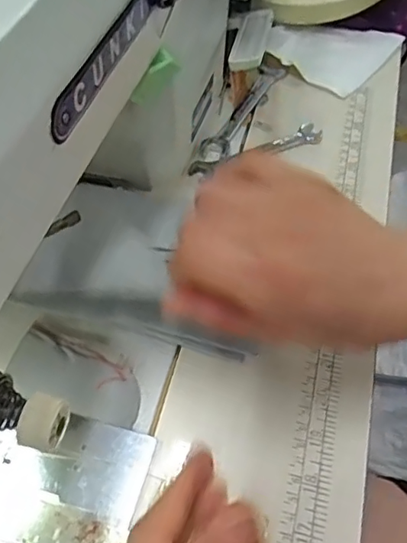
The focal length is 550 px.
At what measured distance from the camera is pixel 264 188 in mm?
263

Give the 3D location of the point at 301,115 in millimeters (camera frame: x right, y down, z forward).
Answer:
(84, -133, 471)

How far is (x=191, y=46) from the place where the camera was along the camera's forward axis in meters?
0.439

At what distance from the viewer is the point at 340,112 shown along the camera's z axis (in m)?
0.471

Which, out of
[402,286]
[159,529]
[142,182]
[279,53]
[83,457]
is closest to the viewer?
[159,529]

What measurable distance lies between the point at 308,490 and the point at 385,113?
347mm

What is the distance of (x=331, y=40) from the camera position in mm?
523

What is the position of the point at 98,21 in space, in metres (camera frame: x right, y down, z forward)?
(-0.043, -0.102, 0.221)

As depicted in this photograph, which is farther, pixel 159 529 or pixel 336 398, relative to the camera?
pixel 336 398

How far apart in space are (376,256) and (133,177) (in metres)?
0.217

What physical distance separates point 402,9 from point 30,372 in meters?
0.489

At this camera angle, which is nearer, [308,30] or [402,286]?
[402,286]

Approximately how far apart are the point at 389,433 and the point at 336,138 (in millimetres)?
653

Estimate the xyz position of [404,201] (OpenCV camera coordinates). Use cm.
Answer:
(37.5, -13.1, 103.4)

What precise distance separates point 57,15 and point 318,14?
384mm

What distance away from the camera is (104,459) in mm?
306

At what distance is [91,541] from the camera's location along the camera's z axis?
0.278 metres

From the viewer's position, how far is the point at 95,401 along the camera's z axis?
0.322m

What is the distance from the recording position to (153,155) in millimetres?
400

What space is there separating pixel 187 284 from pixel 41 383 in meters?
0.128

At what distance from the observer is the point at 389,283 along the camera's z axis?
0.256 metres

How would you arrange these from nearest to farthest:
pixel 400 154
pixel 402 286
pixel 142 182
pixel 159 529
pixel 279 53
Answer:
1. pixel 159 529
2. pixel 402 286
3. pixel 142 182
4. pixel 279 53
5. pixel 400 154

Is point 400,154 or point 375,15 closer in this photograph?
point 375,15
